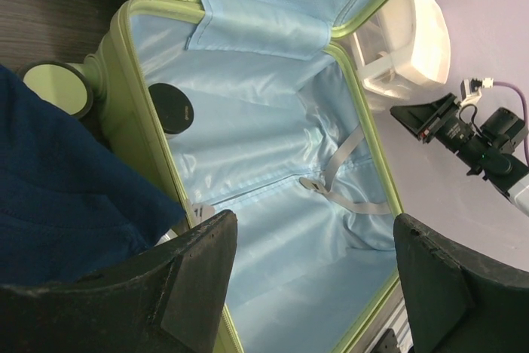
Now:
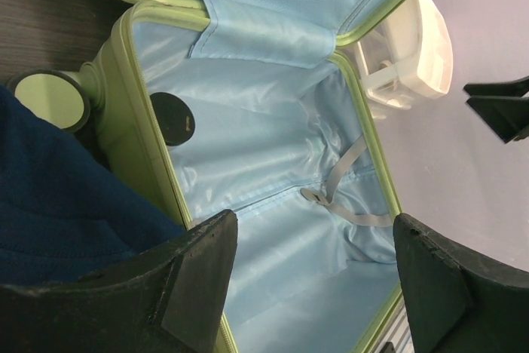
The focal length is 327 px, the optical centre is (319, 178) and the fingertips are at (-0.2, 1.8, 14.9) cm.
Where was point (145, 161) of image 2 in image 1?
[143, 144]
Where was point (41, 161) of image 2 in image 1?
[46, 139]
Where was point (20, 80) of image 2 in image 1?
[28, 69]
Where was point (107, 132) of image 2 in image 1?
[109, 119]
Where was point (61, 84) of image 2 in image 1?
[66, 74]
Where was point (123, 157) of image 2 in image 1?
[123, 142]
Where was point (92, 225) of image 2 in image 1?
[94, 199]
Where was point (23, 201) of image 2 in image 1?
[31, 175]
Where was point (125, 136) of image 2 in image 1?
[125, 122]
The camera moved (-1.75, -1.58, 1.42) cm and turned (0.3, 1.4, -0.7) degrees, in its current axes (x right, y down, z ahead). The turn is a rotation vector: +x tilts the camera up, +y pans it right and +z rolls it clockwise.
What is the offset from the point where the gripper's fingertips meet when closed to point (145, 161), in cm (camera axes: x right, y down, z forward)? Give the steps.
Same point in image 1: (143, 144)
Lens distortion: small
Without the rotation = (143, 144) rotated by (-0.3, -1.4, 0.7) degrees = (133, 143)
Disparity in y = 143 − 161 = -18 px
Pixels from centre = 143 − 178 = -35 px
Depth = (focal length × move down − pixels from centre × move ahead) ÷ disparity = (327 × (-1.58) − (-35) × 1.42) ÷ (-18) = (-516.66 − (-49.7)) ÷ (-18) = -466.96 ÷ (-18) = 25.9 cm
Right of the camera = (x − centre x) × depth ÷ focal length = (145 − 319) × 25.9 ÷ 327 = -13.8 cm
Down from the camera = (y − centre y) × depth ÷ focal length = (161 − 178) × 25.9 ÷ 327 = -1.3 cm
Offset = (right, down, depth) − fingertips = (-13.8, -1.3, 25.9) − (-0.2, 1.8, 14.9) = (-13.6, -3.1, 11.0) cm
Between the fingers? no
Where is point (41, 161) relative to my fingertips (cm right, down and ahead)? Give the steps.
Same point in image 1: (46, 139)
Lens distortion: small
Without the rotation = (46, 139) rotated by (-0.3, -1.4, 0.7) degrees = (33, 136)
Disparity in y = 136 − 161 = -25 px
Pixels from centre = 136 − 178 = -42 px
Depth = (focal length × move down − pixels from centre × move ahead) ÷ disparity = (327 × (-1.58) − (-42) × 1.42) ÷ (-25) = (-516.66 − (-59.64)) ÷ (-25) = -457.02 ÷ (-25) = 18.3 cm
Right of the camera ≈ -15.8 cm
Down from the camera ≈ -1.0 cm
Offset = (right, down, depth) − fingertips = (-15.8, -1.0, 18.3) − (-0.2, 1.8, 14.9) = (-15.6, -2.8, 3.4) cm
Between the fingers? no
